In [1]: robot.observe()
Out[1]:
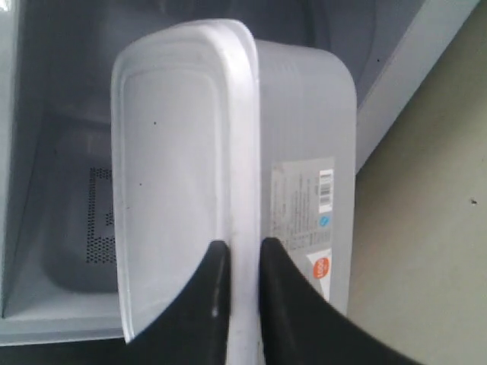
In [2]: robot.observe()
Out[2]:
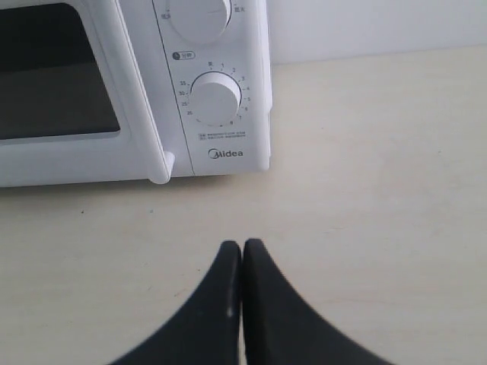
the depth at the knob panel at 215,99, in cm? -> 33.5 cm
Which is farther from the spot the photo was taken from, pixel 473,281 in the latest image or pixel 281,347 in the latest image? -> Pixel 473,281 in the latest image
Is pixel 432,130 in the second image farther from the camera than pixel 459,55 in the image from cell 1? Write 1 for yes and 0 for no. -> 1
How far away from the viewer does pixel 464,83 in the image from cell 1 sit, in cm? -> 23.9 cm
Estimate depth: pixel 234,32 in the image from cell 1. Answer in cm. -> 11.6 cm
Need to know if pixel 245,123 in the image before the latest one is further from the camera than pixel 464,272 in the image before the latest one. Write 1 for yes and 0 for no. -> 0
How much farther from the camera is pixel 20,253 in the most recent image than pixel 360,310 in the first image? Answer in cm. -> 9.6 cm
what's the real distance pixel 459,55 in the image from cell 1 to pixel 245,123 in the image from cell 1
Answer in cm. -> 20.3 cm
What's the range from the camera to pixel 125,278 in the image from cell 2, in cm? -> 34.3 cm
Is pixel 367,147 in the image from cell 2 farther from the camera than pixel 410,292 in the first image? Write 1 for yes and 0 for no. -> 1
